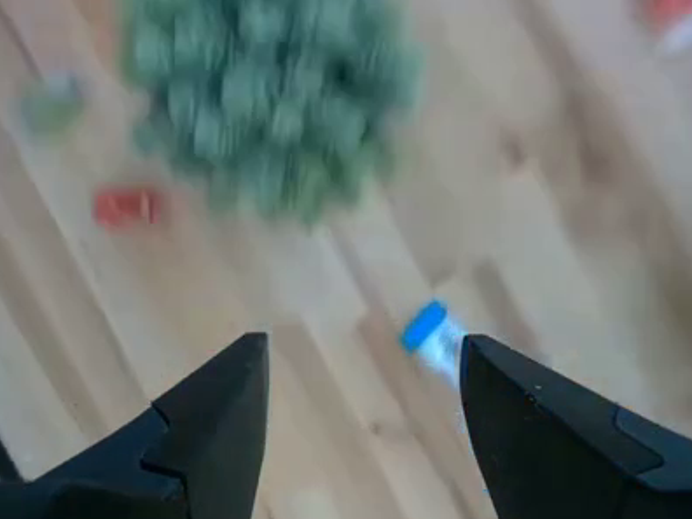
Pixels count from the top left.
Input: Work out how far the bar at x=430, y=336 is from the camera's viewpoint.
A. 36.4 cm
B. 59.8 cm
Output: A.
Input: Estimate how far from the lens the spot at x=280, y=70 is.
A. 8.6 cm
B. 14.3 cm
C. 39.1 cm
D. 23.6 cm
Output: D.
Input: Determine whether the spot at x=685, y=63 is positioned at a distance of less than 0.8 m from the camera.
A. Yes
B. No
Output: A.
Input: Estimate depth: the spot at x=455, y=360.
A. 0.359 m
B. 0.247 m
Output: A.
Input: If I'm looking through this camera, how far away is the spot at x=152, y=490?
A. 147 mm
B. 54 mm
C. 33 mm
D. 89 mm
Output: B.
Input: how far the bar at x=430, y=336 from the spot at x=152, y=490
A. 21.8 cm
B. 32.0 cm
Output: B.
